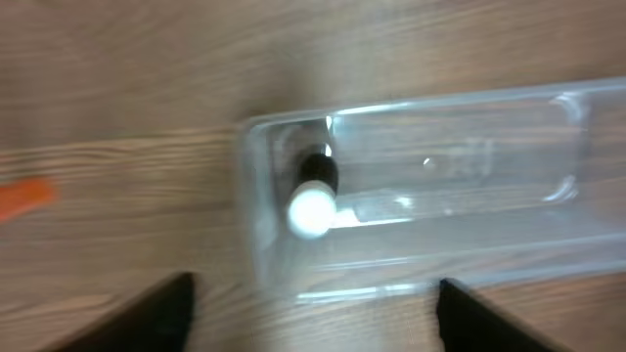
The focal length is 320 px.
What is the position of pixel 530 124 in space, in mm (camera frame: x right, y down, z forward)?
(206, -50, 301)

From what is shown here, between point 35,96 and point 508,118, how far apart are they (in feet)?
1.430

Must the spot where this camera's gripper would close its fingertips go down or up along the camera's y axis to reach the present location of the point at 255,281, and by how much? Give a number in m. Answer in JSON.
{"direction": "down", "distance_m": 0.076}

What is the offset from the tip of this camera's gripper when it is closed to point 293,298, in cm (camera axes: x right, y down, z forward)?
(-2.1, 9.7, 24.6)

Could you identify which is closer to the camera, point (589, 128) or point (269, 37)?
point (269, 37)

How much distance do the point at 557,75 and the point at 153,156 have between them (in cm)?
38.5

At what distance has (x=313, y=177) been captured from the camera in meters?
0.212

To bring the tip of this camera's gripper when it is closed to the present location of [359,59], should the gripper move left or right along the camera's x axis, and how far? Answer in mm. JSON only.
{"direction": "right", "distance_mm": 41}

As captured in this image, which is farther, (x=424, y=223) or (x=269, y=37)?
(x=424, y=223)

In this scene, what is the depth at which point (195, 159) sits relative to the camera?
0.301 m

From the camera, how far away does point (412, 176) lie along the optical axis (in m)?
0.311

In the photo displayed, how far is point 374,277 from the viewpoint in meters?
0.338

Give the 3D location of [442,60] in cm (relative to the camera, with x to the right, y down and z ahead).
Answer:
(11.5, -10.5, 28.5)

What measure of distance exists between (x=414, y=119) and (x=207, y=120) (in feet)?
0.629

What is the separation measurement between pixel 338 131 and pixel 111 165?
21.9 centimetres

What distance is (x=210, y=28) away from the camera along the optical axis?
0.898 feet

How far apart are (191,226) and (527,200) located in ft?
1.119

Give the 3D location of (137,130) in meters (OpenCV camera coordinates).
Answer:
(-0.164, -0.043, 0.293)

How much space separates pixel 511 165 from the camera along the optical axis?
1.019 feet

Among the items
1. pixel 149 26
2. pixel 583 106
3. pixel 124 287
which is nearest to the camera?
pixel 149 26

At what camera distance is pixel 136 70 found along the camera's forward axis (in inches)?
11.04

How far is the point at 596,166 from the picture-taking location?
1.026 feet

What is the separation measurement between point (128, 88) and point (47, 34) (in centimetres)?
7.7

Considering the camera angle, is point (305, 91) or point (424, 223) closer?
point (305, 91)

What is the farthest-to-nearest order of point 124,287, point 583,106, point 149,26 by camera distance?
1. point 124,287
2. point 583,106
3. point 149,26

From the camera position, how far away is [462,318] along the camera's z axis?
79 mm

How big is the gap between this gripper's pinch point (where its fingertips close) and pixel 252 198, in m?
0.226
